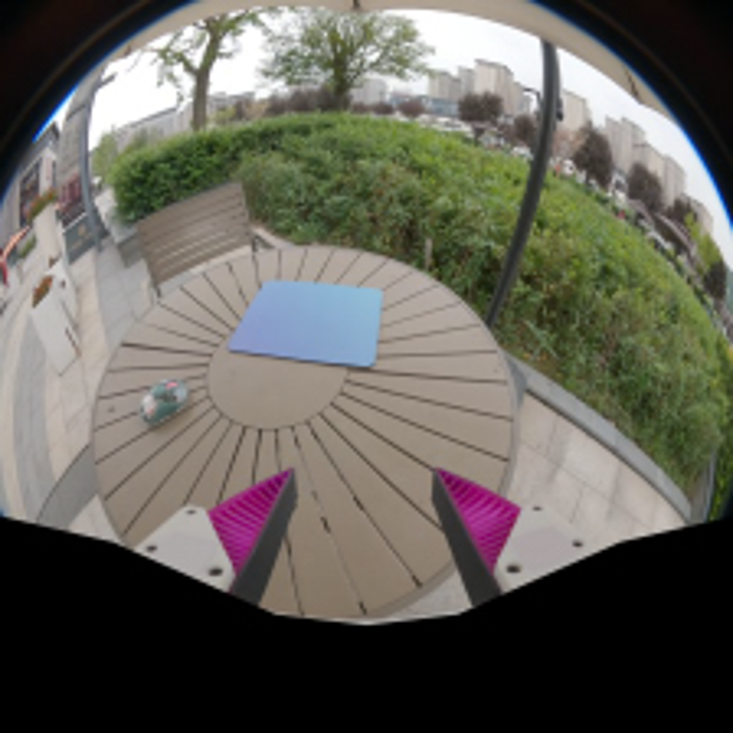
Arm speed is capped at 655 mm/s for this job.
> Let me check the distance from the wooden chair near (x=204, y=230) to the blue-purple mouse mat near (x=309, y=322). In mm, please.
818 millimeters
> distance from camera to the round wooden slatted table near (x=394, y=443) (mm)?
378 millimeters
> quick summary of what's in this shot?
A gripper with magenta-lined fingers faces a round slatted outdoor table holding a blue mat and a small mouse-shaped object, with a hedge, trees and buildings behind.
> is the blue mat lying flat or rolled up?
lying flat
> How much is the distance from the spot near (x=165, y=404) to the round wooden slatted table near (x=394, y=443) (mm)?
351 millimeters
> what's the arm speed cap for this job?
The arm speed cap is 655 mm/s.
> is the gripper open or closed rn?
The gripper is open.
